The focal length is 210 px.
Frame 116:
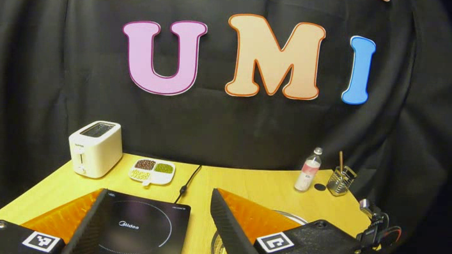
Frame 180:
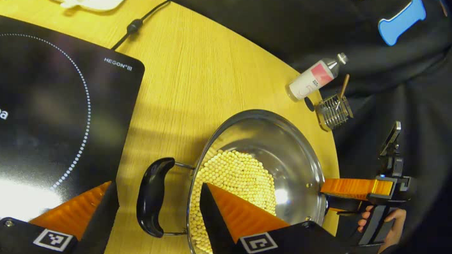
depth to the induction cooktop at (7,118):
9.1 centimeters.
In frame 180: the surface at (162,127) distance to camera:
24.9 centimeters.
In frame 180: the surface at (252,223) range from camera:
10.5 centimeters.
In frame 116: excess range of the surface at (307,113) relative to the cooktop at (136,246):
38.4 centimeters.
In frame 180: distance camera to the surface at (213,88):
34.1 centimeters.
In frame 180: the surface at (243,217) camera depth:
11.1 centimeters.
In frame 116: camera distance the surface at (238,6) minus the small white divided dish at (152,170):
-12.2 centimeters.
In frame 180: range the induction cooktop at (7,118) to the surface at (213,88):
29.9 centimeters.
